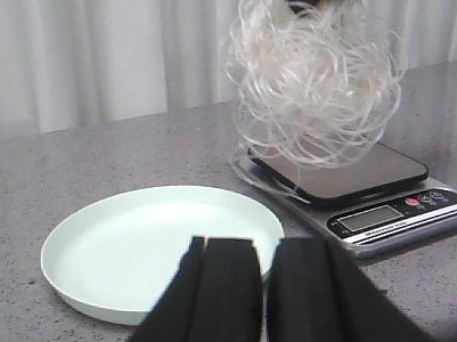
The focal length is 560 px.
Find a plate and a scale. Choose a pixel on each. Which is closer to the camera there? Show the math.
Plate: at (111, 259), depth: about 44.3 cm
Scale: at (378, 204), depth: about 48.9 cm
Comparison: 44.3 < 48.9
Closer: plate
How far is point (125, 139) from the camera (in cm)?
71.4
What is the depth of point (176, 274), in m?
0.096
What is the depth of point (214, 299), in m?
0.089
